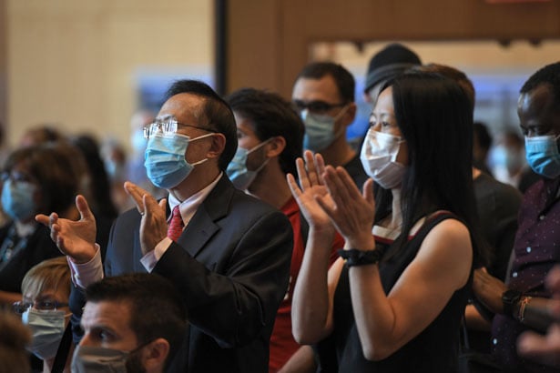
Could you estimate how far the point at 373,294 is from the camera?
205 inches

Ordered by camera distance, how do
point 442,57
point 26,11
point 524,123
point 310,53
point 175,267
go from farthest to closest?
point 26,11 > point 442,57 > point 310,53 > point 524,123 > point 175,267

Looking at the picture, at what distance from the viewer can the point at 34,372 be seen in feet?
25.1

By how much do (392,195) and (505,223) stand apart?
192 cm

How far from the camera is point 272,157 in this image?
7.96m

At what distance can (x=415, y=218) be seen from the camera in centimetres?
571

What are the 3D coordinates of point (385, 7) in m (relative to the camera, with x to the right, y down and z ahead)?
(0.64, -1.09, 12.23)

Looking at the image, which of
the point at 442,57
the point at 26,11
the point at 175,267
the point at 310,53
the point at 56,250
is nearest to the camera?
the point at 175,267

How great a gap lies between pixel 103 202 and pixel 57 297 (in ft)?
18.8

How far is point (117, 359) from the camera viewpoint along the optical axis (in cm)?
533

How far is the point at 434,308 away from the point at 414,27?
688 centimetres

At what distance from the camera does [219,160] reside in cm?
651

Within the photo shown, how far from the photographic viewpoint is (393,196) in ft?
19.7

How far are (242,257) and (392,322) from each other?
78cm

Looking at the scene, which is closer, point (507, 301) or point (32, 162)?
point (507, 301)

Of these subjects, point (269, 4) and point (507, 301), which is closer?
point (507, 301)

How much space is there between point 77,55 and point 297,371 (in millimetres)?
23335

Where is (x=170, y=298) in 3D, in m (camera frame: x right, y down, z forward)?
(-0.30, 0.31, 5.50)

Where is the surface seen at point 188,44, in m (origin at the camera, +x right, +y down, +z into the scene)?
(-1.36, -2.11, 29.72)

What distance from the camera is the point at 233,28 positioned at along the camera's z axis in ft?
42.0

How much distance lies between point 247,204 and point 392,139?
606 millimetres

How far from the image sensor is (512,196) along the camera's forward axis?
26.5 feet

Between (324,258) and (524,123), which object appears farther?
(524,123)
